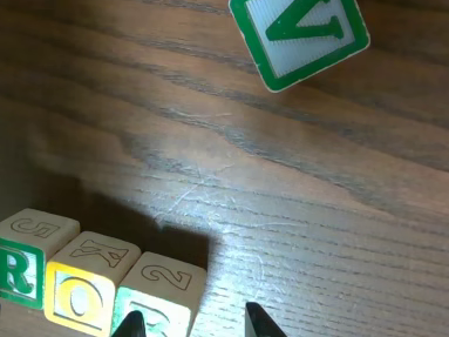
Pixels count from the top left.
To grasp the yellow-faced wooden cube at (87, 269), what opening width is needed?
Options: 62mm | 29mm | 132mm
29mm
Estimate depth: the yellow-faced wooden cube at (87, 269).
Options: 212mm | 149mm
149mm
